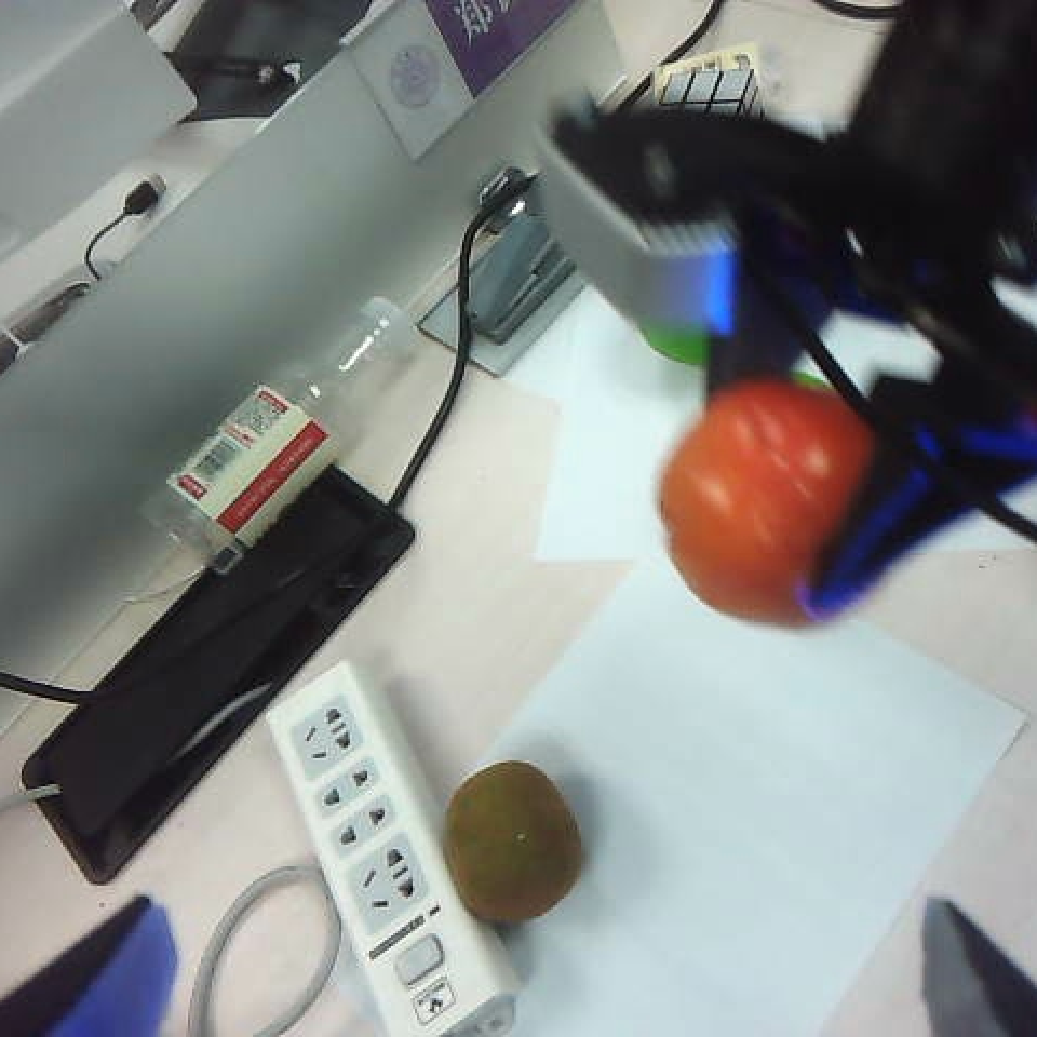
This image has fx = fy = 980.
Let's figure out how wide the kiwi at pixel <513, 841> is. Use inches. 2
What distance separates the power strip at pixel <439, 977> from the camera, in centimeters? 43
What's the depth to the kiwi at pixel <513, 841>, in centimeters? 44
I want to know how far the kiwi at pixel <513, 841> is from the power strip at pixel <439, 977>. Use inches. 3
